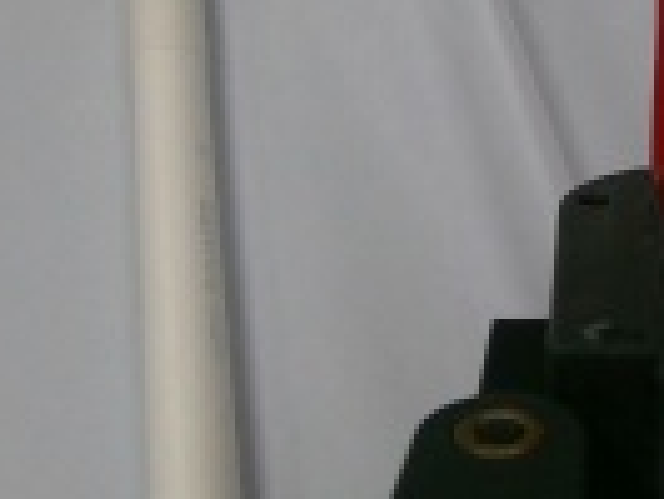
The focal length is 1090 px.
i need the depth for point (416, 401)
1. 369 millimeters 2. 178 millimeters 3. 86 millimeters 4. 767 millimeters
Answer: 2. 178 millimeters
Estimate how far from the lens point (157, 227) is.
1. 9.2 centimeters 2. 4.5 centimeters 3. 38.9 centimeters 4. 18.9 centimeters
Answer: 4. 18.9 centimeters
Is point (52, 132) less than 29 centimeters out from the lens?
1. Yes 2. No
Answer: 1. Yes
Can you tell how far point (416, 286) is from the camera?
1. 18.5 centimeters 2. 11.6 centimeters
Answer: 1. 18.5 centimeters
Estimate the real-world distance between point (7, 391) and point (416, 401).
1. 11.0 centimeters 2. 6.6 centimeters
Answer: 2. 6.6 centimeters
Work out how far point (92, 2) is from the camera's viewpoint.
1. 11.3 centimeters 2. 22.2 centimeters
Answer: 2. 22.2 centimeters
